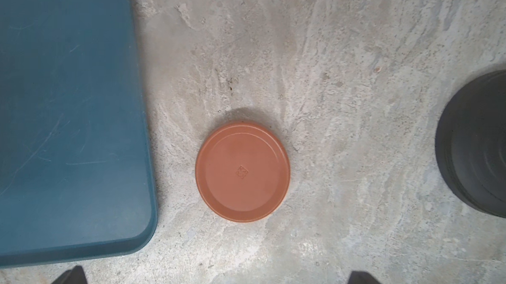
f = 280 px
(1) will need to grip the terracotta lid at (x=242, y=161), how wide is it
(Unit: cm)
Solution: Approximately 8.1 centimetres.
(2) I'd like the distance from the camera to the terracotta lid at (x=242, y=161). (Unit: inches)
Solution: Approximately 9.7 inches.
